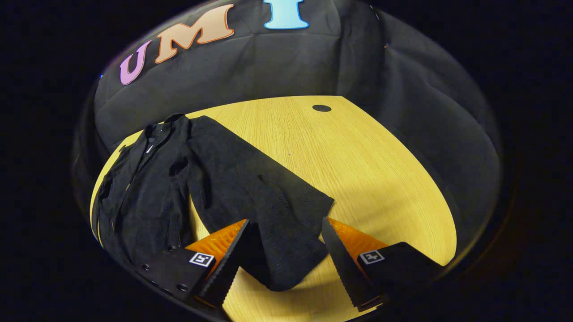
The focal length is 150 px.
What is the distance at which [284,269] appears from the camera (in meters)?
0.105

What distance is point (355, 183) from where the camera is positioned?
17.0 cm

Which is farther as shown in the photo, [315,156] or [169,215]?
[315,156]

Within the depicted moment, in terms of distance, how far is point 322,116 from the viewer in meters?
0.305

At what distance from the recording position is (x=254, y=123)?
28.9cm

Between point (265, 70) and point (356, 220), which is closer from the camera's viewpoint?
point (356, 220)

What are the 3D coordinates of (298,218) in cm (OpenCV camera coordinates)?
(1.5, 5.1, 14.5)

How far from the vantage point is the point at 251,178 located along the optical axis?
18.3 cm

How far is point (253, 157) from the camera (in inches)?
8.30

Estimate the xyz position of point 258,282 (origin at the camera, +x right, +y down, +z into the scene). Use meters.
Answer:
(-0.023, 0.110, 0.096)

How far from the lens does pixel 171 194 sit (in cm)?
15.9

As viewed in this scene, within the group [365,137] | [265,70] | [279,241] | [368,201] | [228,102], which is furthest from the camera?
[228,102]

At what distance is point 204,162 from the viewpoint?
0.207 meters

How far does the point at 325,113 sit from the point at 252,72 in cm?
33.5

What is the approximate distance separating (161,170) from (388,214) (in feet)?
1.141

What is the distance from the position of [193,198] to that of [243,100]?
0.477m

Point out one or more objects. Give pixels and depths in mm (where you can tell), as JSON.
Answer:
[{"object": "pale wooden desk", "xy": [358, 170], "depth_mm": 185}, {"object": "single black garment", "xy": [156, 188]}]

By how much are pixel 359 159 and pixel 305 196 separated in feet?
0.360
